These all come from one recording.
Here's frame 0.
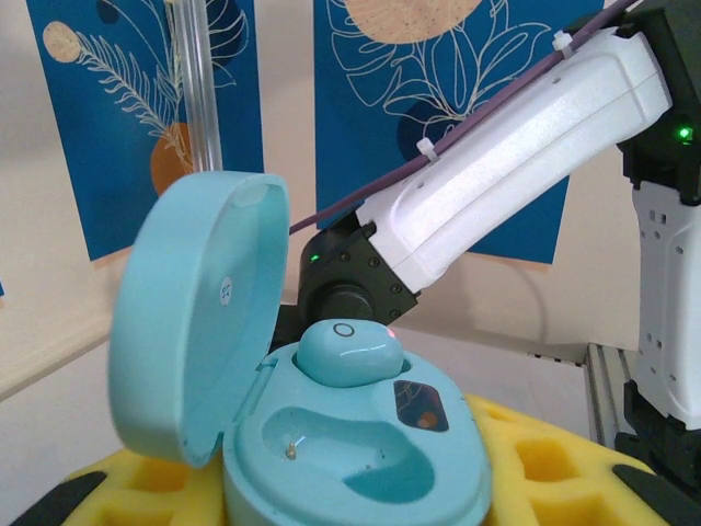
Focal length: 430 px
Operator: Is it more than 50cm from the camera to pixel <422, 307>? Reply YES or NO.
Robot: YES
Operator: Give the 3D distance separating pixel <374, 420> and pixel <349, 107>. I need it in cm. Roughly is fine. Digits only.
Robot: 71
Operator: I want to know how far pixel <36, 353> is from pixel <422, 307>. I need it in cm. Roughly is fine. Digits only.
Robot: 61
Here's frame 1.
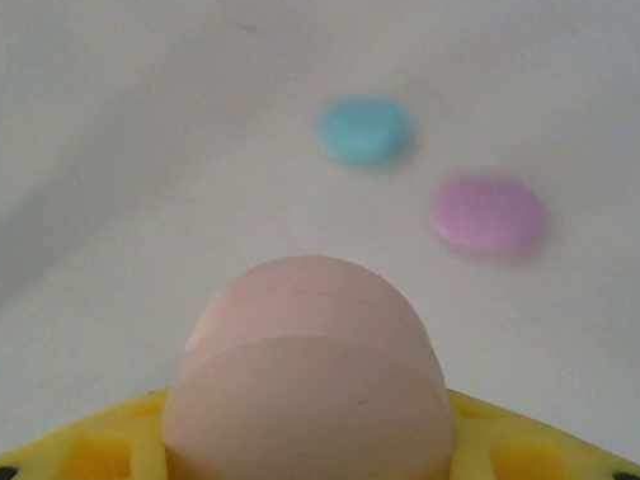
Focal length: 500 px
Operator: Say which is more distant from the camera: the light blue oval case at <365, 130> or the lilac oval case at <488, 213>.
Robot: light blue oval case
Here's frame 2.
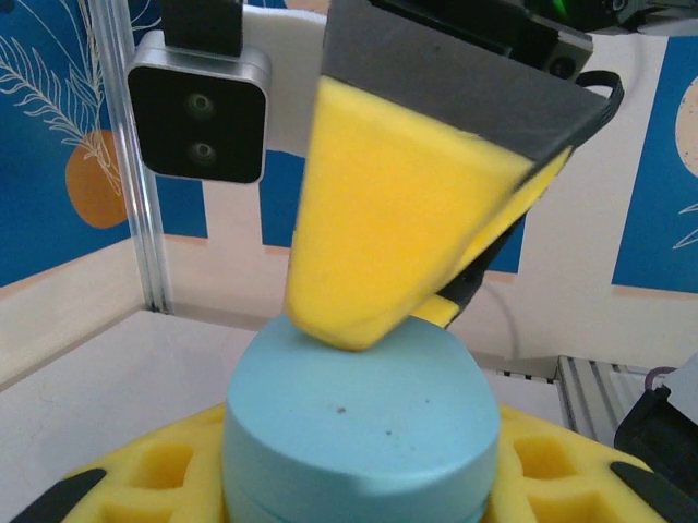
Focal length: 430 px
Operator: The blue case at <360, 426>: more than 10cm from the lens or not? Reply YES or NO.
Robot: NO
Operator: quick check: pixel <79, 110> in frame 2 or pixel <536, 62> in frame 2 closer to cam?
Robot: pixel <536, 62> in frame 2
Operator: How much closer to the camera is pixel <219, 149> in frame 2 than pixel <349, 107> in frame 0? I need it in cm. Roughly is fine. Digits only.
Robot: 58
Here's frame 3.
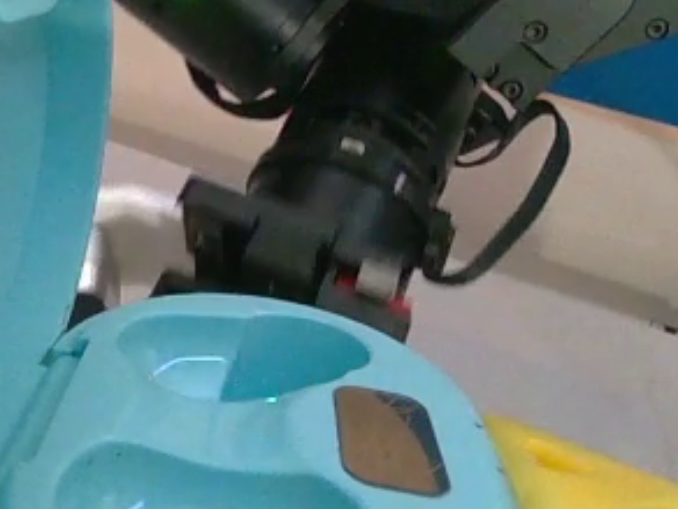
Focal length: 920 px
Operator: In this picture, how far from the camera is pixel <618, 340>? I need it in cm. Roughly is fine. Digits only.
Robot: 68
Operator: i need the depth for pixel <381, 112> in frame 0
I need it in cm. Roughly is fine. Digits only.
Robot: 70
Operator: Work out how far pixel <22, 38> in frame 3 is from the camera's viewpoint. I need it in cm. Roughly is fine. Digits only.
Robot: 7
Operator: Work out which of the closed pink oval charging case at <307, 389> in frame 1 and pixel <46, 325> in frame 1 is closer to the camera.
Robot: closed pink oval charging case at <307, 389> in frame 1
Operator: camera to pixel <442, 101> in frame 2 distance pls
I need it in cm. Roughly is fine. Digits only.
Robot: 6
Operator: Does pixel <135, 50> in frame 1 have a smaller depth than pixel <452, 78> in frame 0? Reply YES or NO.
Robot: YES
